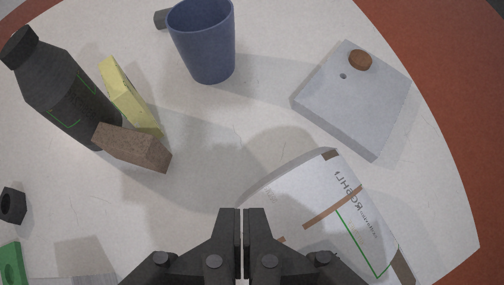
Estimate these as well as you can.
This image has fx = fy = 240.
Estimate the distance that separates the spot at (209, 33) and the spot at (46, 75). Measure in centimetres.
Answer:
12.0 cm.
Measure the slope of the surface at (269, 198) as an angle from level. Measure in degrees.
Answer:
25 degrees.
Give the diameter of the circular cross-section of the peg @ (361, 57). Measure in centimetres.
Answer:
2.3 cm.
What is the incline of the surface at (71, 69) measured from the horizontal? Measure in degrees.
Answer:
90 degrees.
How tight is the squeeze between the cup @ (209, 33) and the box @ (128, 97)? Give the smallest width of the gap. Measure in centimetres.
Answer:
4.7 cm.
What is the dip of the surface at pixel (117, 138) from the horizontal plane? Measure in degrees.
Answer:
0 degrees.
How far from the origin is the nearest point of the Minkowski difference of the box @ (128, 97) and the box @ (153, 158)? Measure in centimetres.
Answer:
0.5 cm.
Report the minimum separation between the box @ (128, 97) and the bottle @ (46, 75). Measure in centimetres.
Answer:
1.4 cm.
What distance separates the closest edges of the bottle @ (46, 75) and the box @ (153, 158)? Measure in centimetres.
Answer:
0.9 cm.
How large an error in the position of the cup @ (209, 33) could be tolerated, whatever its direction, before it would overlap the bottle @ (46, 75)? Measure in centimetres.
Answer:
7.6 cm.
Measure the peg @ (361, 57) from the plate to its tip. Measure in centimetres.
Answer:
0.6 cm.
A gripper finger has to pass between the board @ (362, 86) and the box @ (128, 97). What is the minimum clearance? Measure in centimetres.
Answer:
11.3 cm.
